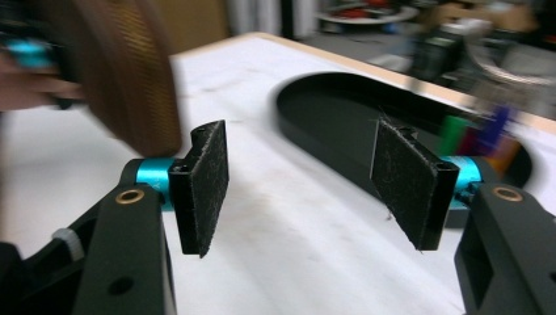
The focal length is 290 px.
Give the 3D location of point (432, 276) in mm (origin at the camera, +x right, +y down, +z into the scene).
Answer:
(113, 87, 207)

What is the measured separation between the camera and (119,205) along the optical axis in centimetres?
6.7

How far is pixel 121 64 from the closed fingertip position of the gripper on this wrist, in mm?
85

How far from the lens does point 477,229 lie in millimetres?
68

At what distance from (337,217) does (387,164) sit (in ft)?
0.533

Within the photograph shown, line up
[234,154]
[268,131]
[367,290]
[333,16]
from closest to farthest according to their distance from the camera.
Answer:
1. [367,290]
2. [234,154]
3. [268,131]
4. [333,16]

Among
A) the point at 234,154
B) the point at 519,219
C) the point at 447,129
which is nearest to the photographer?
the point at 519,219

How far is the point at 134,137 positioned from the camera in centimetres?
14.1

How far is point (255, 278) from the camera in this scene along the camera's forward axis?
21.4 centimetres

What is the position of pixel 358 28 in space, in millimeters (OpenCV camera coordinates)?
(800, -1274, 2811)

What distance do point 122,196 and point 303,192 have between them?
22.0 centimetres

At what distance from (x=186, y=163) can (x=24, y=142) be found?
446mm

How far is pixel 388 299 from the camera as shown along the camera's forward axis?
196mm

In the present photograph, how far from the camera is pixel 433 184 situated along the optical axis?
74 millimetres

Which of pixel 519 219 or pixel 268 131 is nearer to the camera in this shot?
pixel 519 219

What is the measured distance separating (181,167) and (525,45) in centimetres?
301.0

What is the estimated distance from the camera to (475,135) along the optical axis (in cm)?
24.8

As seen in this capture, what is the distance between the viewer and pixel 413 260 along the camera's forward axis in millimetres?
217

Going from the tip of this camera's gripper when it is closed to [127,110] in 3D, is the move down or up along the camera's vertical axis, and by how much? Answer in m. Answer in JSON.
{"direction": "up", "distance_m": 0.027}

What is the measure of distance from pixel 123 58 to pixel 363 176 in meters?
0.215

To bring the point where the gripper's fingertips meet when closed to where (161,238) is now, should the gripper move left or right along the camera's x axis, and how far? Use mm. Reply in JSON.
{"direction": "left", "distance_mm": 33}

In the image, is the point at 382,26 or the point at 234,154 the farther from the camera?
the point at 382,26

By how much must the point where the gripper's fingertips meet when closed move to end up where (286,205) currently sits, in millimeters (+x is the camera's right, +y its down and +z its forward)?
(-1, 39, 156)

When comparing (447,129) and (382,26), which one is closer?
(447,129)

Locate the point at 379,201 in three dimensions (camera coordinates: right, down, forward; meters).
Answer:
(0.094, 0.041, 0.264)

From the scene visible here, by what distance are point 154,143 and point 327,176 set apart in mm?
193

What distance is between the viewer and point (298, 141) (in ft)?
1.073
